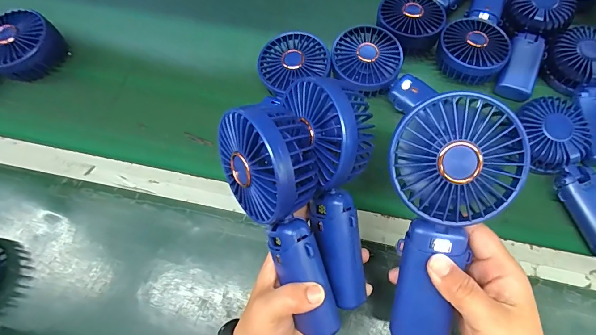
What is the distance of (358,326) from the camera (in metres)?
0.34

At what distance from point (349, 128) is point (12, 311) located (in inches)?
15.43

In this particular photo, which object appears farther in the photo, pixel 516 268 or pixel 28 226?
pixel 28 226

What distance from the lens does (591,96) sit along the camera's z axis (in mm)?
381

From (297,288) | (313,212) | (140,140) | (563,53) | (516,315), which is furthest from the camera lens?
(140,140)

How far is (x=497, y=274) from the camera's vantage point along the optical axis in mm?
223

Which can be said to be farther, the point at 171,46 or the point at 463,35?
the point at 171,46

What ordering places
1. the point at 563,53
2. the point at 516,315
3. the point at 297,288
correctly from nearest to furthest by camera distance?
the point at 516,315, the point at 297,288, the point at 563,53

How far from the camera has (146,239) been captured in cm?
39.5

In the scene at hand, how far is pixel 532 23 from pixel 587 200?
0.24 m

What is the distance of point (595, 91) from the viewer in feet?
1.25

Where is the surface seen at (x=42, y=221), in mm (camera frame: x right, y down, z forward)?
(-271, 57, 419)

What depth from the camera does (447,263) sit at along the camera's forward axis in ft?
0.75

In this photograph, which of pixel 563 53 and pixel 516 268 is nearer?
pixel 516 268

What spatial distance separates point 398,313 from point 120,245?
29.6 cm

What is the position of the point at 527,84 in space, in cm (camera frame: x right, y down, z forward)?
(28.8, -10.4, 40.4)

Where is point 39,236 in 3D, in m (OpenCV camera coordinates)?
(-0.268, 0.072, 0.410)

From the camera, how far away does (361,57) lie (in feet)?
1.37

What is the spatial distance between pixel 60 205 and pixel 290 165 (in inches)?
12.40

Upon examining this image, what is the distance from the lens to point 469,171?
21.0 centimetres

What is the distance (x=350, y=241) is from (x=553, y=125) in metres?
0.28

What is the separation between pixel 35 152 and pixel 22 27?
0.17 metres

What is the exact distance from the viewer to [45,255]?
40.1cm
